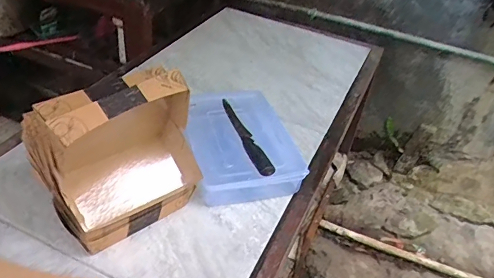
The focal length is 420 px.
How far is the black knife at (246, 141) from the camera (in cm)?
77.6
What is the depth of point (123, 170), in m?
0.543
